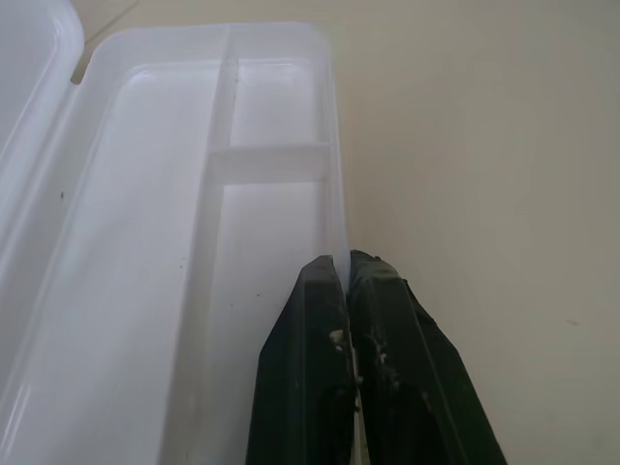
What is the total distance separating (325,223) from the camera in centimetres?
11.7

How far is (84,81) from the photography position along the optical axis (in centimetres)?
14.0

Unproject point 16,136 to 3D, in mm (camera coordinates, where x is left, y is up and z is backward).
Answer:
(97, 33, -125)

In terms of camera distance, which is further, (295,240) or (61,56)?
(61,56)

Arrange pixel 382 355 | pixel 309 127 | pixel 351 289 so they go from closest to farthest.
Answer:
1. pixel 382 355
2. pixel 351 289
3. pixel 309 127

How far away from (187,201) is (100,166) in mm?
37

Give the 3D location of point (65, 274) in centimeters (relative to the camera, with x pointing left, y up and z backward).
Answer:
(7.1, -1.2, -11.0)

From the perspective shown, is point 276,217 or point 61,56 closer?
point 276,217

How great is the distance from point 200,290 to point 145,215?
34mm

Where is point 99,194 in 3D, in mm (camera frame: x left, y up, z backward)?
(69, 13, -124)

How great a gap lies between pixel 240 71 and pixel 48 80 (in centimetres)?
7.2

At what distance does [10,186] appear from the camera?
11.5 cm

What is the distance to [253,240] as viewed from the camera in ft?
0.373

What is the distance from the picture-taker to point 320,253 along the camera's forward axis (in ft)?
0.363

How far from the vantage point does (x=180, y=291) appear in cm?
10.5

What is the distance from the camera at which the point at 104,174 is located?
12.8cm

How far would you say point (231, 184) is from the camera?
0.125 meters

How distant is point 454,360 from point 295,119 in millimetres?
101

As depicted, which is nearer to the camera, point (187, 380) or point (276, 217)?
point (187, 380)

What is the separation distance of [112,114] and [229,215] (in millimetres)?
67

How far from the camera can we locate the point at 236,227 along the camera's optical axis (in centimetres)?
11.6

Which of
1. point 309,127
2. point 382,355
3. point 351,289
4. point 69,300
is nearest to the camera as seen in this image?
point 382,355
